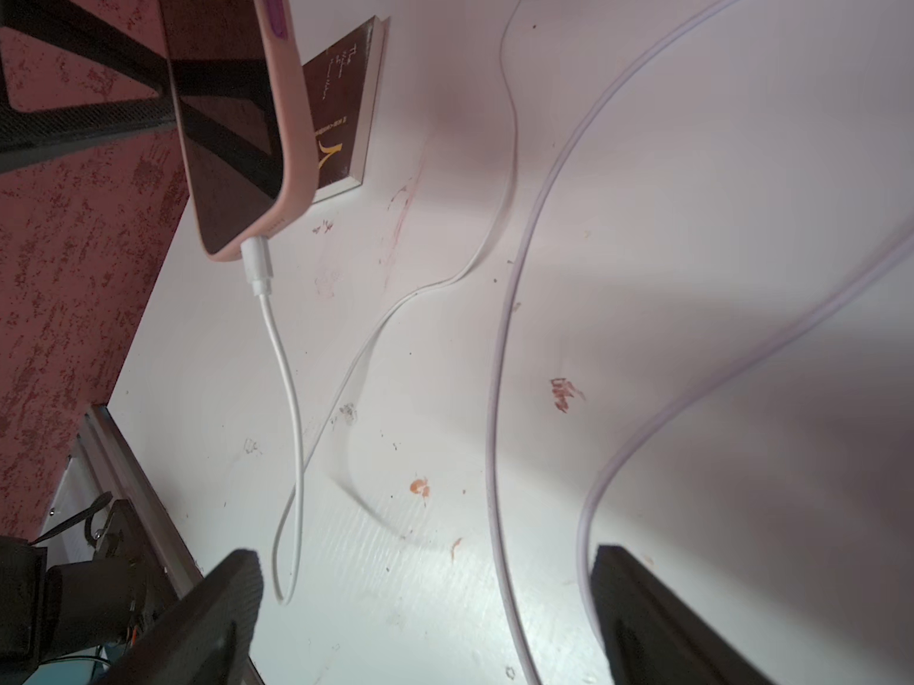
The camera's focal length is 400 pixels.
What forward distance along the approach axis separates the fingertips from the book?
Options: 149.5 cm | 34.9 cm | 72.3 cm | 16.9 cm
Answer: 34.9 cm
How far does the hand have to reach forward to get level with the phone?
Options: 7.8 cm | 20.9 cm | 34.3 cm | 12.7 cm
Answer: 7.8 cm
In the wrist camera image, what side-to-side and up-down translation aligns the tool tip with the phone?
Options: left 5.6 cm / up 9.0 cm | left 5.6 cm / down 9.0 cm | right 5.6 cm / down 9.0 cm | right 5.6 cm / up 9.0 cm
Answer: left 5.6 cm / up 9.0 cm
